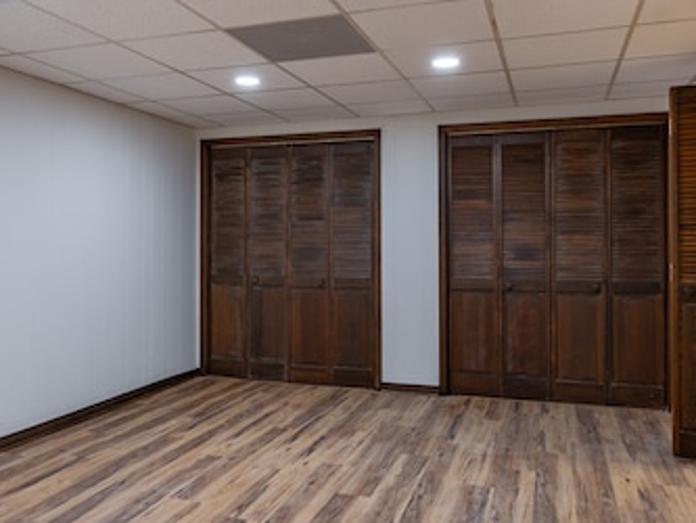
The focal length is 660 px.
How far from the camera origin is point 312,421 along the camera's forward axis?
4858 mm

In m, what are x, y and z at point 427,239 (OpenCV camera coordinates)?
(0.69, -0.19, 5.82)

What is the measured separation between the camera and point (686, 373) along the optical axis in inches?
155

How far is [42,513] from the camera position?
3.10m

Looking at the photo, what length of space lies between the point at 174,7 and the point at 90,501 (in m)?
2.45

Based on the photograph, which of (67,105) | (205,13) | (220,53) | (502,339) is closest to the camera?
(205,13)

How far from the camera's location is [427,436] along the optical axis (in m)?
4.51

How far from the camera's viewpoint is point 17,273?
4.24 m

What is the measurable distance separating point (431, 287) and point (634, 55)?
2500 mm

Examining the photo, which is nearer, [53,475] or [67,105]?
[53,475]

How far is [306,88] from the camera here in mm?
4795

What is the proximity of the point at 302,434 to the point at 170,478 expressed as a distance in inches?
44.7

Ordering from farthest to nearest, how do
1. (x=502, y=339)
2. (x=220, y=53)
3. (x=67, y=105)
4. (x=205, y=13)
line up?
(x=502, y=339) → (x=67, y=105) → (x=220, y=53) → (x=205, y=13)

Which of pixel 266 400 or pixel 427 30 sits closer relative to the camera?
pixel 427 30

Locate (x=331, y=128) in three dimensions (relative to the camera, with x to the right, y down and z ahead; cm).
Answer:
(-16, -120, 605)

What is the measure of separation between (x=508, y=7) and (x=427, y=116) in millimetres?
2615

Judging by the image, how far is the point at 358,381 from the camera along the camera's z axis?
6.01 metres

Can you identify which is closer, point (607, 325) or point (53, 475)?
point (53, 475)

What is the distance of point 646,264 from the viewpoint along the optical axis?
5287 mm

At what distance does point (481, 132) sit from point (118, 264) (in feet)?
10.5

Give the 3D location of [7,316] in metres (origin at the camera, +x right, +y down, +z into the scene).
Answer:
(-2.17, 0.35, 4.14)

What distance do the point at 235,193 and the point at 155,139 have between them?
0.95 m

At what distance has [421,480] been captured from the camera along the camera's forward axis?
3642 mm
